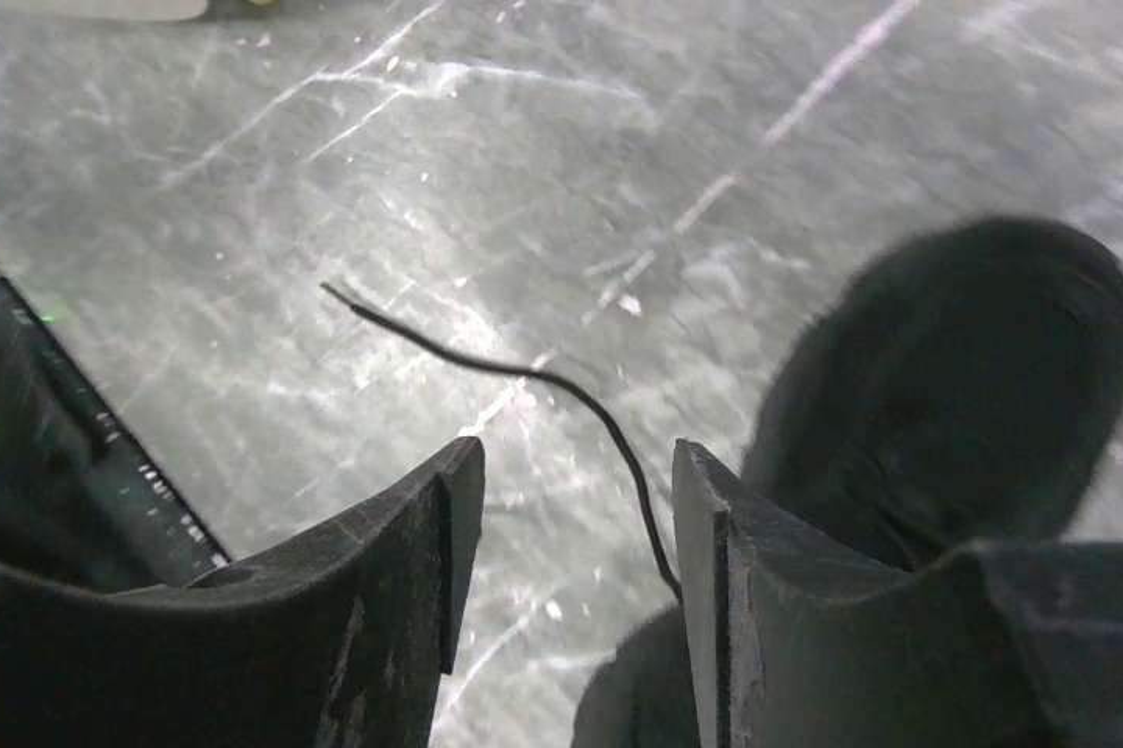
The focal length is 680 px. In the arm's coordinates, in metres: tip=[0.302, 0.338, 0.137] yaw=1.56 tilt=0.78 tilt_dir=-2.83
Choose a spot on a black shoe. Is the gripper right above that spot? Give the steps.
Black shoe: at (942, 409)
Where the gripper would land: (685, 375)
Gap right in the image ≈ 0.082 m
Gap up in the image ≈ 0.004 m
Image right, in the arm's axes = (cos(yaw), sin(yaw)) = (cos(1.56), sin(1.56)) = (0.011, 1.000)
Image up, in the arm's axes = (-sin(yaw), cos(yaw)) = (-1.000, 0.011)
Move = gap right × image right + gap up × image up = 0.082 × (0.011, 1.000) + 0.004 × (-1.000, 0.011) = (-0.003, 0.082) m
New position = tip + move = (0.302, 0.338) + (-0.003, 0.082) = (0.299, 0.420) m
Length of the move = √((-0.003)² + 0.082²) = 0.082 m
Lined up (within 0.02 m)? 0.082 ≥ 0.02, so no
